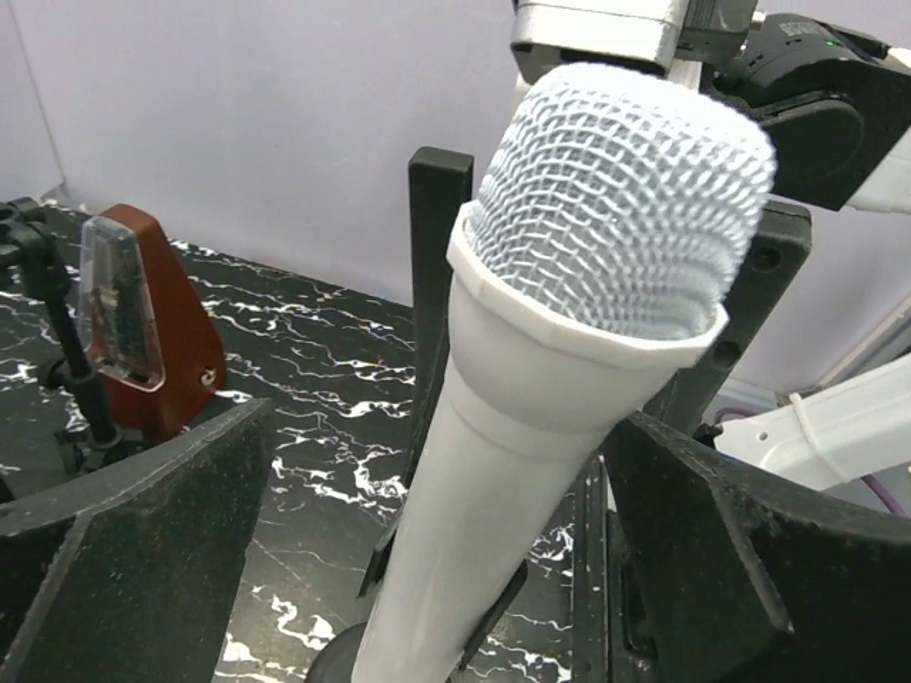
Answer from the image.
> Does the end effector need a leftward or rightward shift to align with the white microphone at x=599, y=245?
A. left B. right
B
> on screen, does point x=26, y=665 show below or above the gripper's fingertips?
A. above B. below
B
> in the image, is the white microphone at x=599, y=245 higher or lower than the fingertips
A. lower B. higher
B
